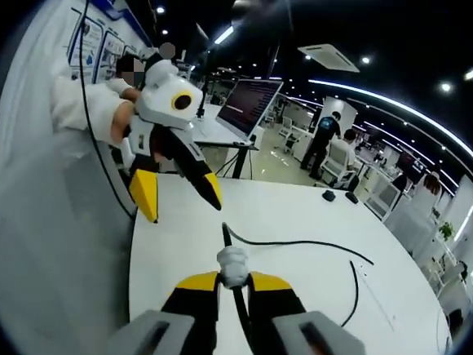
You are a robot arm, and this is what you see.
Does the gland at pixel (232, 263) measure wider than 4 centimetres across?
No.
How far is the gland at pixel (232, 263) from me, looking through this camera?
11.7 centimetres.
